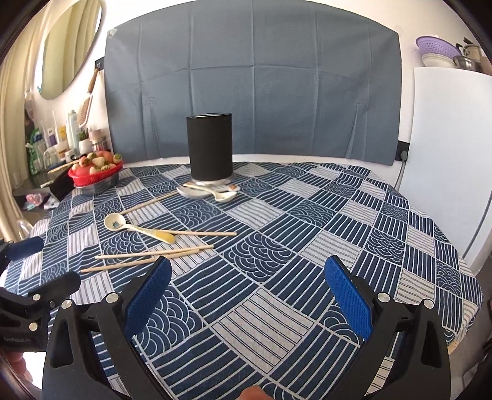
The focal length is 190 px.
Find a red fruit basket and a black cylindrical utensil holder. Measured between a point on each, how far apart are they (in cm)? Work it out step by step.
Red fruit basket: pixel (89, 179), depth ≈ 35.3 cm
Black cylindrical utensil holder: pixel (209, 131), depth ≈ 37.1 cm
Difference across the image ≈ 32.7 cm
Depth difference = 37.1 − 35.3 = 1.8 cm
Straight-line distance = √(difference across the image² + depth difference²) = √(32.7² + 1.8²) = 32.7 cm
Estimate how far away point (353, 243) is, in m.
0.26
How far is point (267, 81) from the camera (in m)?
0.50
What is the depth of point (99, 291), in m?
0.17
